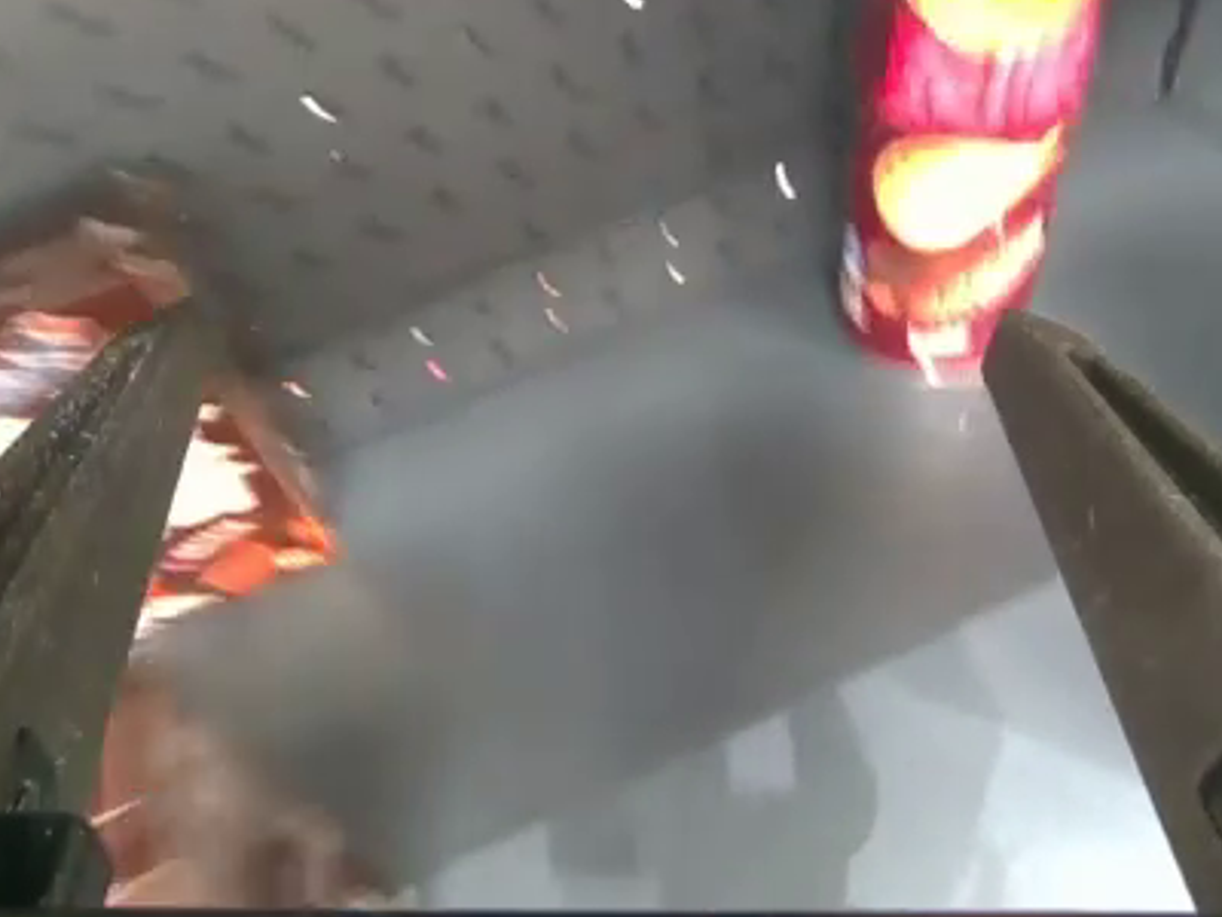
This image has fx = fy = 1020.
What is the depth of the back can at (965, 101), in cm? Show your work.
True span ≈ 5.3 cm
Edges: (869, 95), (1079, 110)
Span in pixels = √((1079 − 869)² + (110 − 95)²) = 211 px
Depth = focal length × true span ÷ span in pixels = 1020 × 5.3 ÷ 211 = 25.6 cm
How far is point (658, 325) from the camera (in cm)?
39.8
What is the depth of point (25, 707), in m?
0.08
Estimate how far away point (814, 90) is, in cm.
35.1
